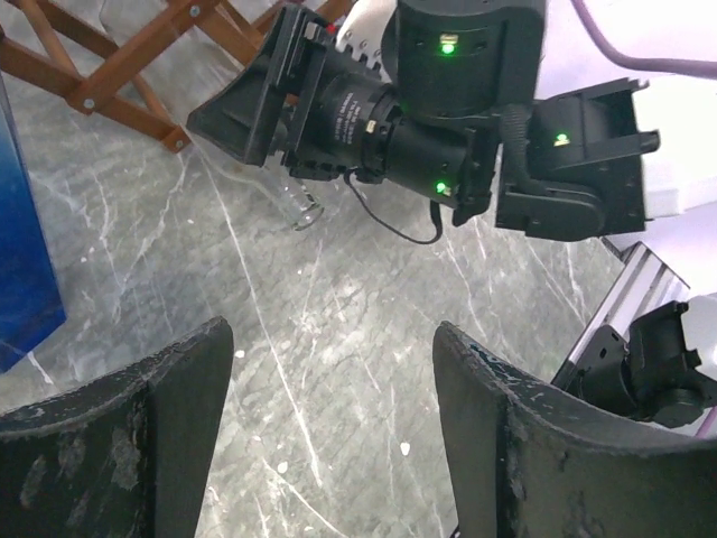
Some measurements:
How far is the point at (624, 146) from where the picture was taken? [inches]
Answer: It's about 9.4 in away.
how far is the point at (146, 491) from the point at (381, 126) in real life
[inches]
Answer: Looks like 9.7 in.
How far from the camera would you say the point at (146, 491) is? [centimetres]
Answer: Close to 8.4 cm.
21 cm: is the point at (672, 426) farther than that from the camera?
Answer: yes
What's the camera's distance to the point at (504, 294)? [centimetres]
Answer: About 54.1 cm.
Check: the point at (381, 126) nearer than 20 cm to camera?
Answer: no
